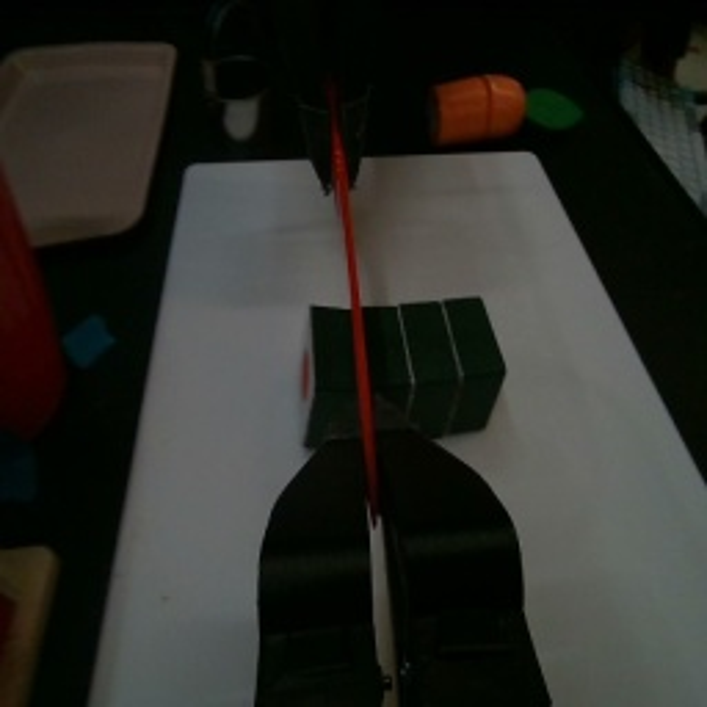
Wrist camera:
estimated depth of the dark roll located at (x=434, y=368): 18.9 cm.
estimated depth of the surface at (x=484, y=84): 35.7 cm.
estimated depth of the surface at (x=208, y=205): 31.8 cm.
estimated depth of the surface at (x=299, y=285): 27.7 cm.
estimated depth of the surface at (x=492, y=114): 35.9 cm.
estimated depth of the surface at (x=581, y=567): 18.9 cm.
